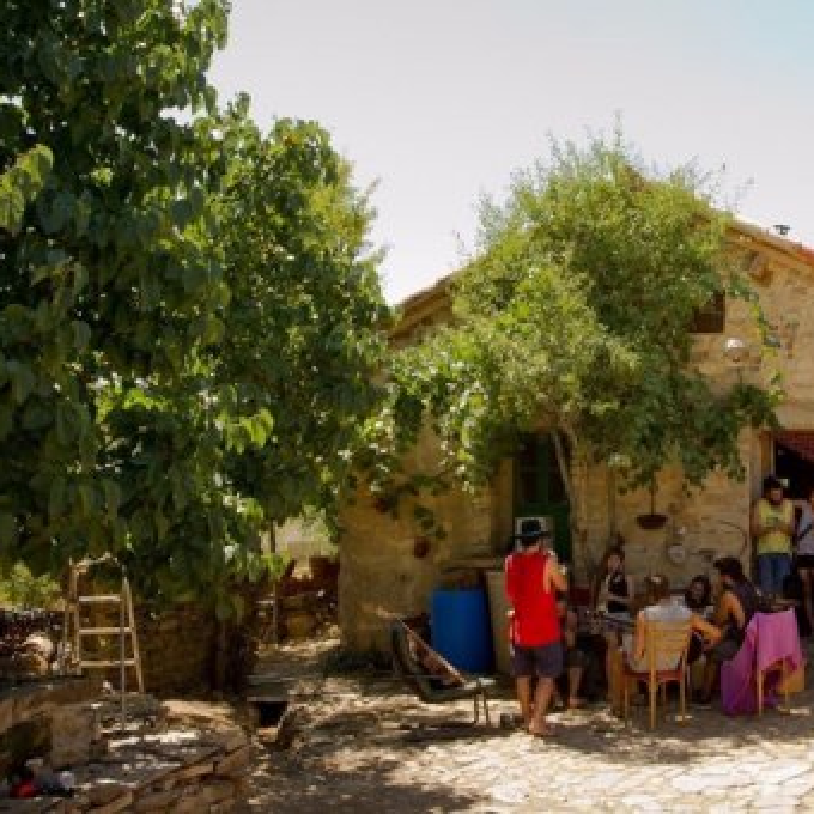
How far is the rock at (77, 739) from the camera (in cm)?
603.1
